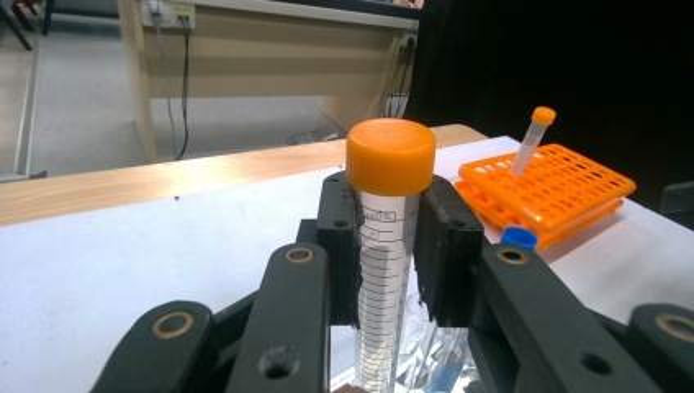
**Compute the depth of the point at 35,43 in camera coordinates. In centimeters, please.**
264.9 cm.

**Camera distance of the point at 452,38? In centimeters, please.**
142.8 cm.

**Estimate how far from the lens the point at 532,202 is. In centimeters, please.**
38.1 cm.

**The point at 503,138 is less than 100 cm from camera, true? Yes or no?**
Yes.

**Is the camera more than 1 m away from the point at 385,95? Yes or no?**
Yes.

